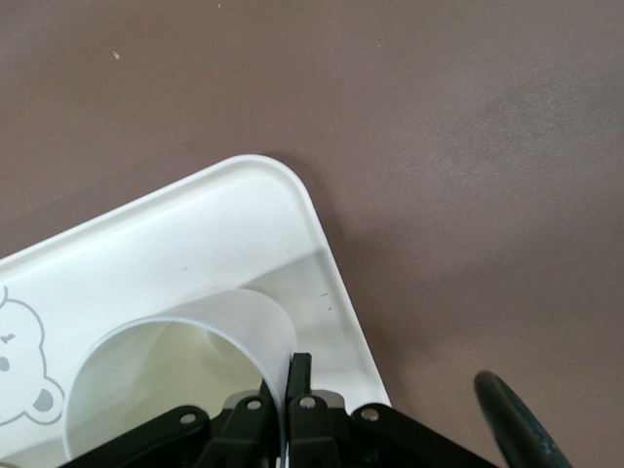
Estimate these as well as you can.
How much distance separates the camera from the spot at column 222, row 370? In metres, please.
0.199 metres.

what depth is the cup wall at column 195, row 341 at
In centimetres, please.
19.5 centimetres.

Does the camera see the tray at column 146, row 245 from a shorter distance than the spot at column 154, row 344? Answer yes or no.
No.

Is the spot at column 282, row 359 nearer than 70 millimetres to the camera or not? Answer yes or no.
No.

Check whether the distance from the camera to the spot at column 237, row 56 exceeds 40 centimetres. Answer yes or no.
No.

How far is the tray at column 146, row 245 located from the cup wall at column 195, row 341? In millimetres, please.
65 millimetres.

